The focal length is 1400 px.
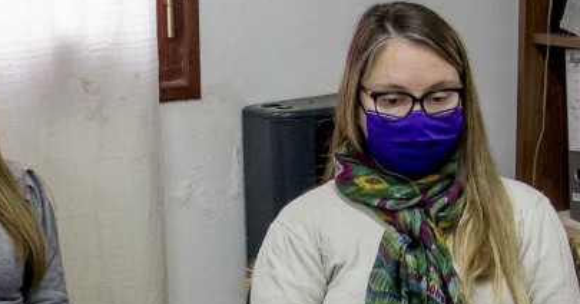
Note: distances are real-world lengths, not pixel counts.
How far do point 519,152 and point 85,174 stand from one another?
1.17 metres

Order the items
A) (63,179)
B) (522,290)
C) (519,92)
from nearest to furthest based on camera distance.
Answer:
(522,290) → (63,179) → (519,92)

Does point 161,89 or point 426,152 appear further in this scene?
point 161,89

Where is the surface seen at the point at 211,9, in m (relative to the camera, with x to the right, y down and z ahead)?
(-0.17, -0.32, 3.11)

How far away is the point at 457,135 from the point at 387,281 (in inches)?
10.9

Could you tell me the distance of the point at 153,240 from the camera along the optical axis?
3.00 m

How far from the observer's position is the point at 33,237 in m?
2.39

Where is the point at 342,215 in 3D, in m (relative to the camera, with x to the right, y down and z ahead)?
(0.08, 0.10, 2.23)

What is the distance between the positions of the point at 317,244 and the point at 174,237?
38.3 inches

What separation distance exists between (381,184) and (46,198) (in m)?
0.64

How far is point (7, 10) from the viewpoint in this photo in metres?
2.76

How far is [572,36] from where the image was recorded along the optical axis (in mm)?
3359

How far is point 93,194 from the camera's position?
2920 millimetres

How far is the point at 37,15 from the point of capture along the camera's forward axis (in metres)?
2.79

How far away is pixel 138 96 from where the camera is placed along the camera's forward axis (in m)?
2.94

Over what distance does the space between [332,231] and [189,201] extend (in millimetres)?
973

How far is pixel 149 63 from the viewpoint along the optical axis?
9.64 feet

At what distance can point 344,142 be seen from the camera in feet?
7.52

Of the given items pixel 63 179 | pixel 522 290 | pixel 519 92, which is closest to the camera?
pixel 522 290

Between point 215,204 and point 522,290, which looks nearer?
point 522,290

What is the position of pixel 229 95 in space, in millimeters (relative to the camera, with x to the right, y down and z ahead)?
(-136, -127, 3165)

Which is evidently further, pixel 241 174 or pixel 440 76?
pixel 241 174

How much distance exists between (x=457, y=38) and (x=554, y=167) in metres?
1.32
